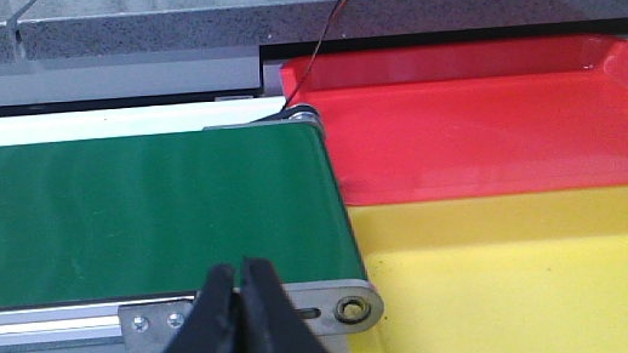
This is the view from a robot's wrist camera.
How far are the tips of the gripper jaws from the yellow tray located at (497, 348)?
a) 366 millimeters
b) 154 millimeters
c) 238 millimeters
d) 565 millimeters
c)
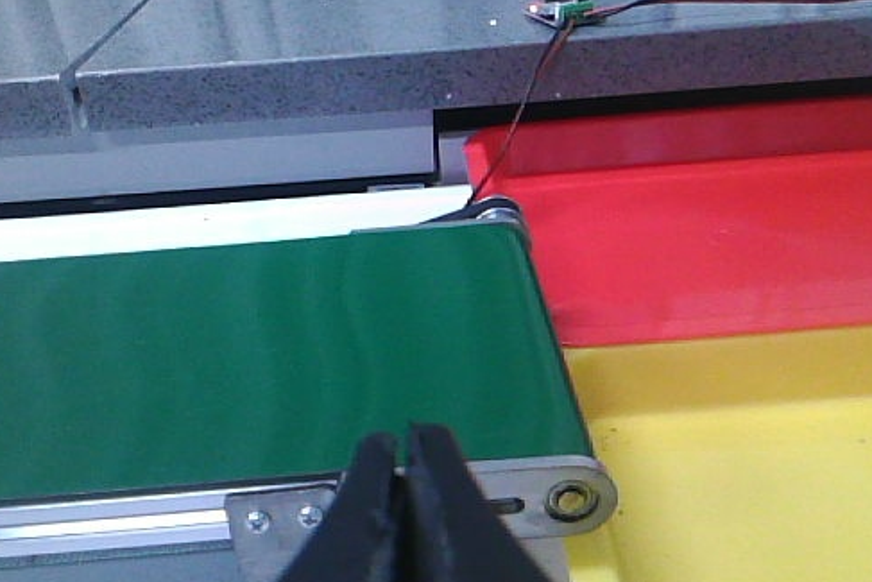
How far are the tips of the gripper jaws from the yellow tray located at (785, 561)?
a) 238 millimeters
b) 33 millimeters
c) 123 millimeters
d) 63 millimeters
a)
